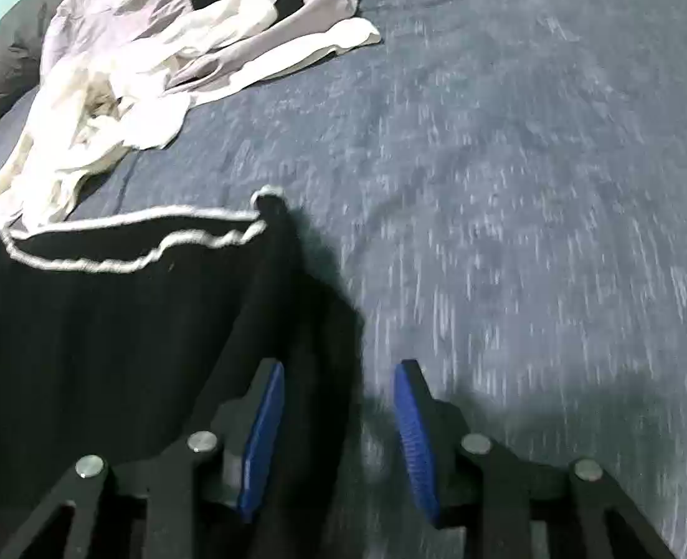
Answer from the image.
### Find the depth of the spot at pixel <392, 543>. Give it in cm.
The depth is 13 cm.

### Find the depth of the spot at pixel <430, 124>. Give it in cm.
The depth is 23 cm.

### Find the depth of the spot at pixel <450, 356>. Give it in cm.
The depth is 17 cm.

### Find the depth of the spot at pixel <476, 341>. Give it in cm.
The depth is 17 cm.

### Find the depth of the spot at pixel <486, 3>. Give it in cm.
The depth is 30 cm.

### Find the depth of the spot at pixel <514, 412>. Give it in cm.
The depth is 15 cm.

